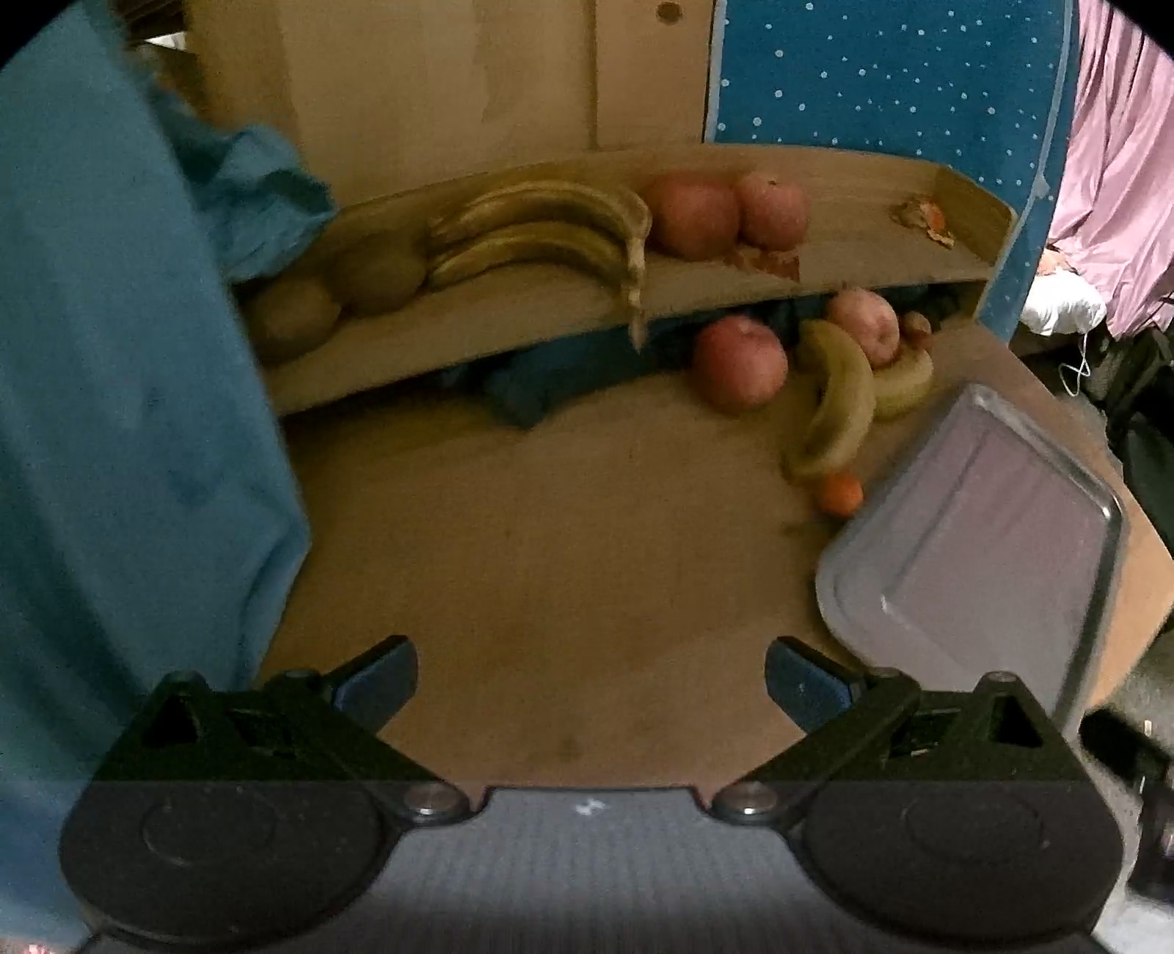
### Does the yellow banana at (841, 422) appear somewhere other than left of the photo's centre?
yes

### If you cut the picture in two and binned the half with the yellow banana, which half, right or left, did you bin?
right

